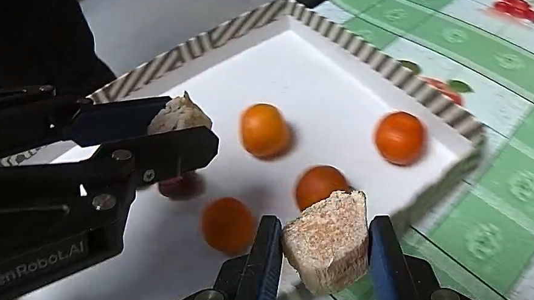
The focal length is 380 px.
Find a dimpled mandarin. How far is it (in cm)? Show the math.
Position in the image: (266, 136)
Endpoints: (265, 104), (265, 158)
Apparent size = 158 - 104 = 54 px
Physical size: about 3.5 cm
Distance = focal length * physical size / apparent size = 380 * 3.5 / 54 = 24.6 cm
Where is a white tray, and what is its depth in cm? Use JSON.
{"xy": [333, 86], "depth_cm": 29.1}
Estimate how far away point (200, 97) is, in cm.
30.3
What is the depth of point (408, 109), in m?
0.251
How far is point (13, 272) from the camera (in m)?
0.067
